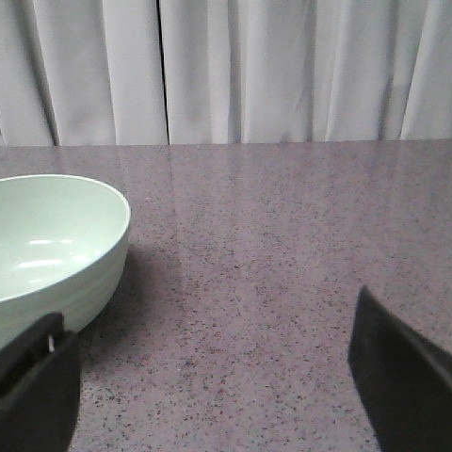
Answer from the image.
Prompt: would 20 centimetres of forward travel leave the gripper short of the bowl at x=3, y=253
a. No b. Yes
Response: b.

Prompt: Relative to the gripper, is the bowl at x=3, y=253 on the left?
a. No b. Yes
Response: b.

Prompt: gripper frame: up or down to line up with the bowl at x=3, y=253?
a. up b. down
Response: b.

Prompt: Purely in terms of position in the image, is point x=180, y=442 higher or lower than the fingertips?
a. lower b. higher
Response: a.

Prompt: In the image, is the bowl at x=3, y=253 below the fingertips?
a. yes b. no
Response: b.

